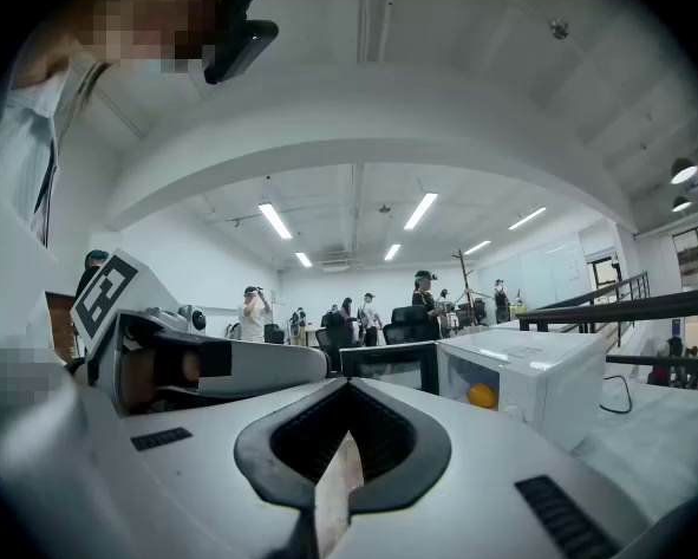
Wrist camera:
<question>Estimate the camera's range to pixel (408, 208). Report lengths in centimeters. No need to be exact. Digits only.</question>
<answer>374</answer>
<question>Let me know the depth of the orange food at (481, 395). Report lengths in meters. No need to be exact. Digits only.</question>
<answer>0.37</answer>
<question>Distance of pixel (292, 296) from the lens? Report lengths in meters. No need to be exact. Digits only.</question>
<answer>5.27</answer>
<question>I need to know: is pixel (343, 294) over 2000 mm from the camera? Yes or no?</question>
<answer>Yes.</answer>
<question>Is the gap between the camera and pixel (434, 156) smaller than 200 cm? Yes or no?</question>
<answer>Yes.</answer>
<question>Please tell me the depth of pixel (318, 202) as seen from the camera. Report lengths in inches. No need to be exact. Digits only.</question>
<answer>128</answer>
